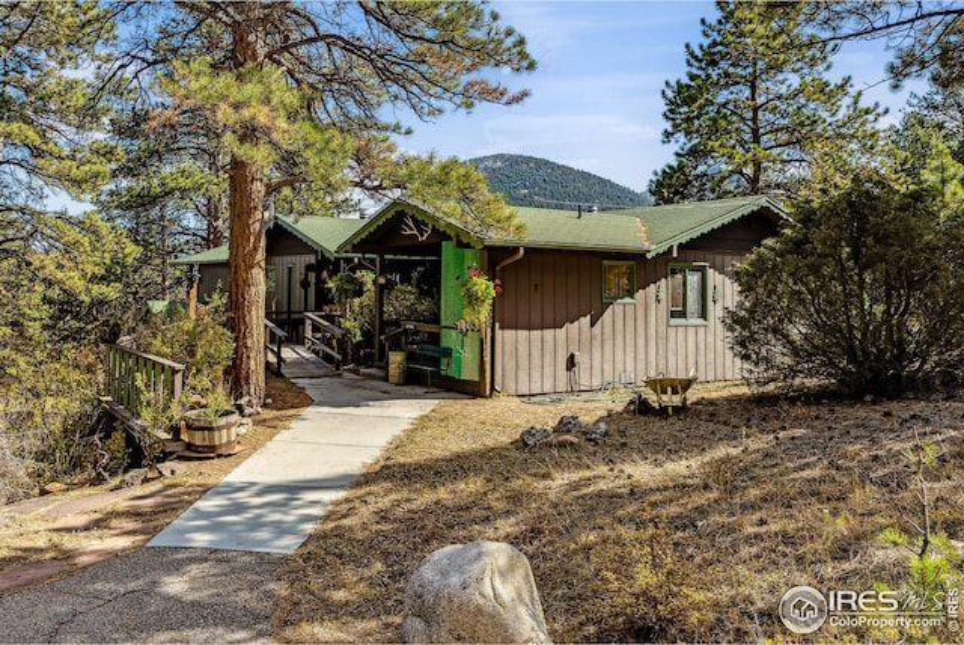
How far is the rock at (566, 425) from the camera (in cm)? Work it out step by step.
Edge pixels: (553, 426), (582, 423)
Actual size ≈ 32.5 cm
Apparent size = sqrt((582 - 553)^2 + (426 - 423)^2) = 29 px
Focal length ≈ 680 px
Distance = focal length * actual size / apparent size = 680 * 32.5 / 29 = 762.1 cm
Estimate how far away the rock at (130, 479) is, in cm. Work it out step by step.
Edge pixels: (116, 487), (148, 469)
Actual size ≈ 33.7 cm
Apparent size = sqrt((148 - 116)^2 + (487 - 469)^2) = 37 px
Distance = focal length * actual size / apparent size = 680 * 33.7 / 37 = 619.4 cm
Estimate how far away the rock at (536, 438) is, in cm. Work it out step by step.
Edge pixels: (519, 442), (552, 429)
Actual size ≈ 38.3 cm
Apparent size = sqrt((552 - 519)^2 + (442 - 429)^2) = 35 px
Distance = focal length * actual size / apparent size = 680 * 38.3 / 35 = 744.1 cm
